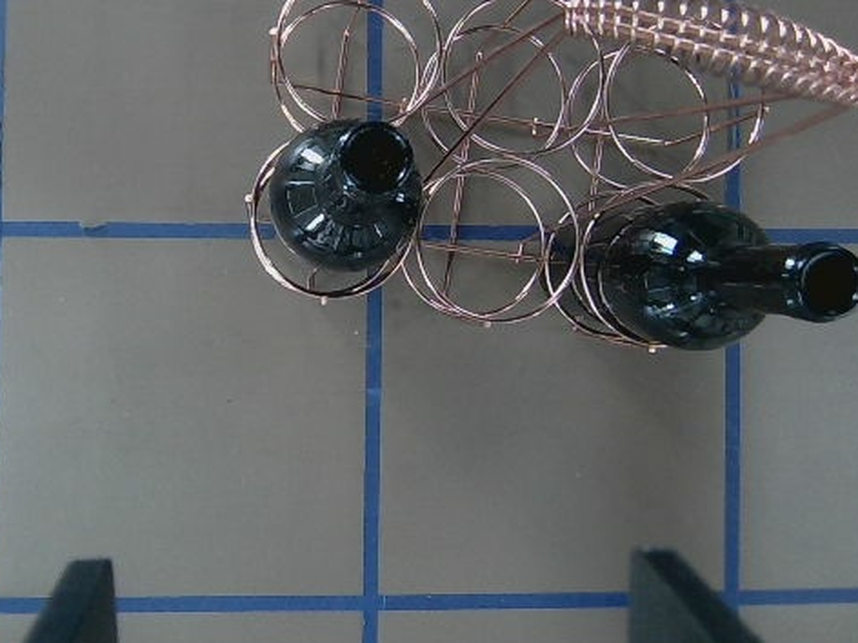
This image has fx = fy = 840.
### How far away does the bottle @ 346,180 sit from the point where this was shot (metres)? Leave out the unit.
0.291

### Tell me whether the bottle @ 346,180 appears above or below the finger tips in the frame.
Above.

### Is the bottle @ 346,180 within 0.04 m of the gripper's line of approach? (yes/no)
No.

